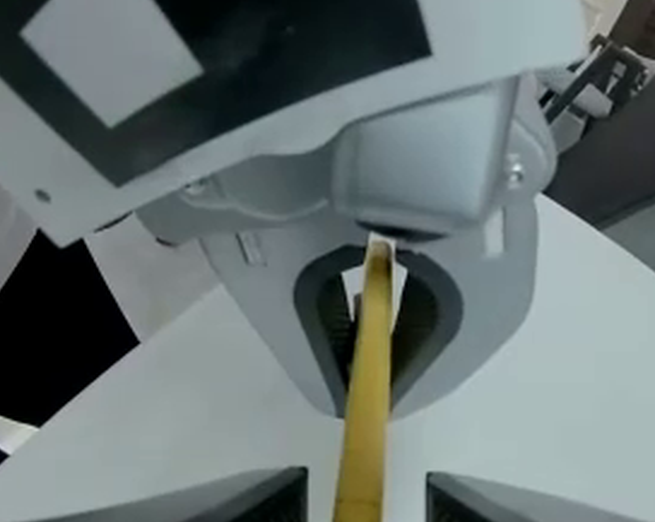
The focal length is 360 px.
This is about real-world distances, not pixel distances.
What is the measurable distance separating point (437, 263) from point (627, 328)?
0.979 ft

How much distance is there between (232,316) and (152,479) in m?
0.102

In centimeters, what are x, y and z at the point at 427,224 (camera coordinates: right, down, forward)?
(1.7, -0.6, 6.0)

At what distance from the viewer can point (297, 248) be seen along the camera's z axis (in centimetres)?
11.3

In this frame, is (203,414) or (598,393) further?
(598,393)

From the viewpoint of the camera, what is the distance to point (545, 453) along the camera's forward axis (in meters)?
0.186

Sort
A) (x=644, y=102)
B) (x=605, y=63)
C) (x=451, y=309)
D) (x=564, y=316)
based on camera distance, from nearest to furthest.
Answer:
(x=451, y=309) → (x=564, y=316) → (x=644, y=102) → (x=605, y=63)

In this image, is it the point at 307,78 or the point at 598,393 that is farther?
the point at 598,393

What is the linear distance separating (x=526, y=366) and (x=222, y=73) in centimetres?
25.8

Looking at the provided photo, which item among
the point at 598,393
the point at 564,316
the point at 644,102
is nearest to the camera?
the point at 598,393

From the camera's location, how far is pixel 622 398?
8.55 inches

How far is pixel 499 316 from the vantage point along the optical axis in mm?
111

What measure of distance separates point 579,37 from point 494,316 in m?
0.092

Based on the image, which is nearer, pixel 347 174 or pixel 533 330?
pixel 347 174

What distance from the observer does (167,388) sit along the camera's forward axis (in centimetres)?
18.4

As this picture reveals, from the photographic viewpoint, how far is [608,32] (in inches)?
70.00

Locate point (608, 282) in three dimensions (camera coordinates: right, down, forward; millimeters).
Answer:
(280, 17, 298)

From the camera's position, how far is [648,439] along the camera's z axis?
19.5 centimetres

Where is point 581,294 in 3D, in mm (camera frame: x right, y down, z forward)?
(232, 28, 282)

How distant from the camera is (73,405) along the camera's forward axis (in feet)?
0.551

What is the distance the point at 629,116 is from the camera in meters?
0.619

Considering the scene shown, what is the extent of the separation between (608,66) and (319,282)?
3.956 ft

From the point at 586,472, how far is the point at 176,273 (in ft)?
3.879
